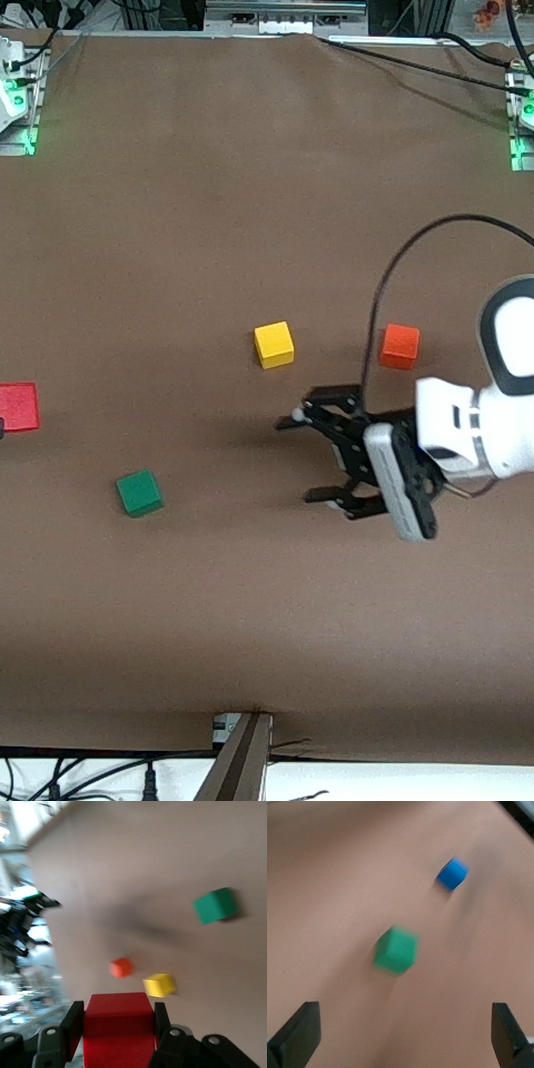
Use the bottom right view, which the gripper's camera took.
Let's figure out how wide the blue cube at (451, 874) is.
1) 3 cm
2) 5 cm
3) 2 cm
2)
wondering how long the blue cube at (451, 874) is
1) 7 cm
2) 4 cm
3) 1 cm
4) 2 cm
1)
